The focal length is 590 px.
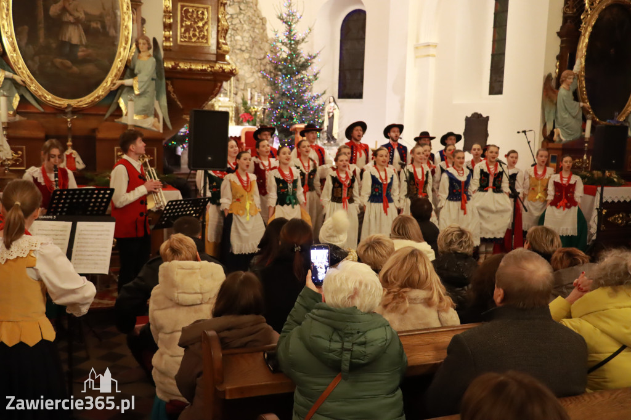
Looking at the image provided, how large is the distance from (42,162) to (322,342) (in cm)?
553

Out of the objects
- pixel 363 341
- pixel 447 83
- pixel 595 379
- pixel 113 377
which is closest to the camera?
pixel 363 341

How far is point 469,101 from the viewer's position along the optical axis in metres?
15.4

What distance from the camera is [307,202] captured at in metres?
9.13

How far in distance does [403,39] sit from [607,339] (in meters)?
15.1

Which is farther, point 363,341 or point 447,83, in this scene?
point 447,83

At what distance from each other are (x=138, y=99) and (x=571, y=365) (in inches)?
310

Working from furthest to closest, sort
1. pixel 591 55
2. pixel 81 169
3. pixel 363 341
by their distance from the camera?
pixel 591 55
pixel 81 169
pixel 363 341

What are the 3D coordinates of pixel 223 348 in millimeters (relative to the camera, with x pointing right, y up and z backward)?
(-450, -681, -2887)

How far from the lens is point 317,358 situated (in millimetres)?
2367

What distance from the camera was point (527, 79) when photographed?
43.7 feet

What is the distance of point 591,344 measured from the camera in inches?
108

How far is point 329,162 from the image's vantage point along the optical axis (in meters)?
10.4

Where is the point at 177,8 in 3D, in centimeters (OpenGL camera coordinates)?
(-210, 308, -895)

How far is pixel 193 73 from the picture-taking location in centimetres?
922

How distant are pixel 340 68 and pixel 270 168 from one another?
11.9 metres

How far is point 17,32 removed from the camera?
8297mm

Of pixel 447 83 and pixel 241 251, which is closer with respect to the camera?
pixel 241 251

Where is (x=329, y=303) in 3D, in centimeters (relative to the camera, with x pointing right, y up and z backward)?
(6, -39, -242)

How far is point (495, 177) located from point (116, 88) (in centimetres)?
612

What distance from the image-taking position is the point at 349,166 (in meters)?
8.60

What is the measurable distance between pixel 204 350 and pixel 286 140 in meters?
14.9

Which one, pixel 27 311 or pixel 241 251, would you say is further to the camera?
pixel 241 251
